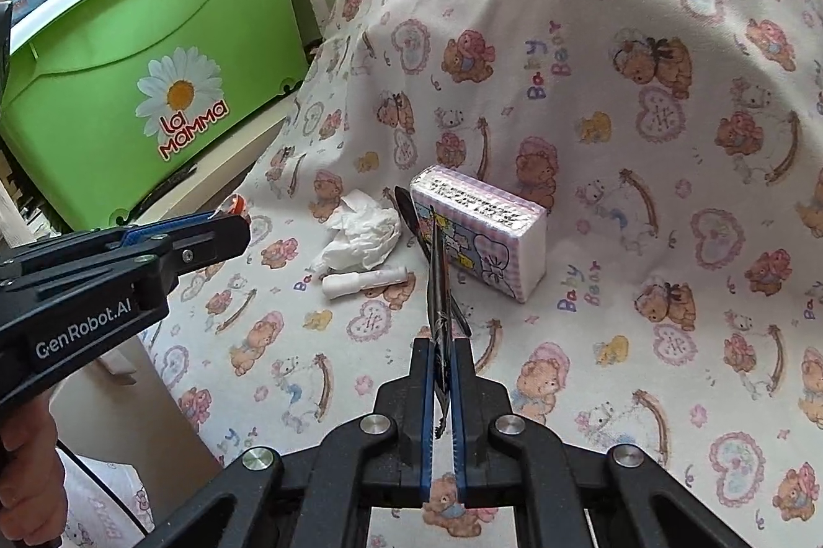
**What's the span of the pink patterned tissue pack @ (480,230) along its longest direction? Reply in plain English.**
It comes to about 0.081 m.

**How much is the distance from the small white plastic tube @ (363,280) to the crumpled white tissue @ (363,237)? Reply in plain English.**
approx 0.028 m

